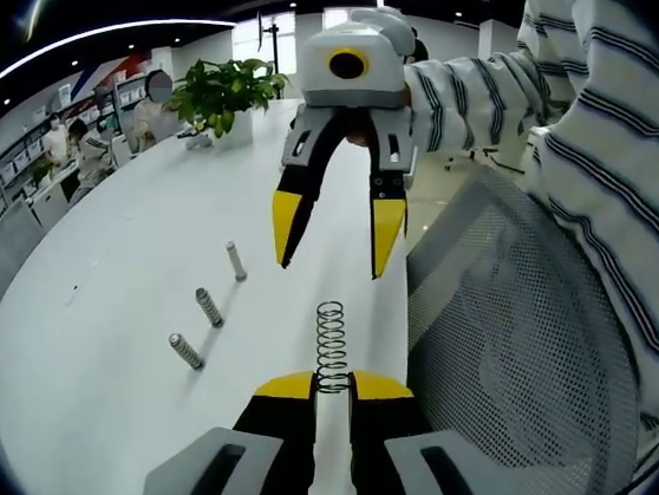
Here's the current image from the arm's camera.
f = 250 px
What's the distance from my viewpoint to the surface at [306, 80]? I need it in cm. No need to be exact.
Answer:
Its depth is about 15 centimeters.
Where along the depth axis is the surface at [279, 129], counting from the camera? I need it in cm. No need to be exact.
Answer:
Roughly 91 centimeters from the viewpoint.
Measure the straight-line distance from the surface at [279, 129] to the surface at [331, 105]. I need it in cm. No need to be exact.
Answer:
Around 85 centimeters, point to point.
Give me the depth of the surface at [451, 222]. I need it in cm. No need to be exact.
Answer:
Roughly 28 centimeters.
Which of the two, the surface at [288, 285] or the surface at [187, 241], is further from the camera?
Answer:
The surface at [187, 241] lies farther out.
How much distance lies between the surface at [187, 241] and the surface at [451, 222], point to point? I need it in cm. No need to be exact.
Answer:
Around 41 centimeters, point to point.
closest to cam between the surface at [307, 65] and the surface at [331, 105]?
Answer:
The surface at [307, 65] sits closer.
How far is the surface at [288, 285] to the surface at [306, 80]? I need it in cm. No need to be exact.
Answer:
I get 23 centimeters.
